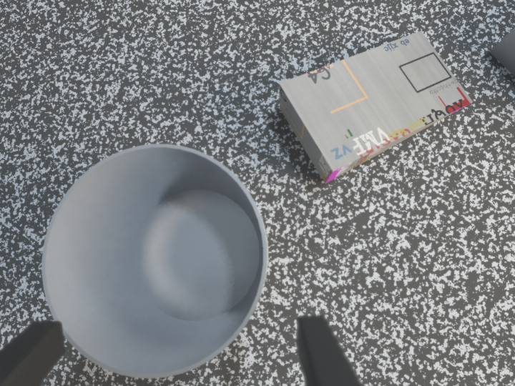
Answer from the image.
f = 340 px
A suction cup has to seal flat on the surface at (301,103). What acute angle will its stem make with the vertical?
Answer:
About 18 degrees.
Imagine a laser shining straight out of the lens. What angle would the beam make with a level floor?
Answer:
About 80 degrees.
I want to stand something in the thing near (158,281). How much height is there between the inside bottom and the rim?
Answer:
About 7.1 cm.
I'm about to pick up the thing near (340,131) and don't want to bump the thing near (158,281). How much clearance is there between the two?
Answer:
About 4.7 cm.
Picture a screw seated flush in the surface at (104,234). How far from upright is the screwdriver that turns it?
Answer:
About 84 degrees.
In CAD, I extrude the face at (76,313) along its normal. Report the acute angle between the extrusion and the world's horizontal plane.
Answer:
About 1 degree.
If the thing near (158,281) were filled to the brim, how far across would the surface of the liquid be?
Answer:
About 9.3 cm.
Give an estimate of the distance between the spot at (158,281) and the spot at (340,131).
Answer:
About 14.2 cm.
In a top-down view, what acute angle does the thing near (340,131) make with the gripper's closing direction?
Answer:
About 28 degrees.
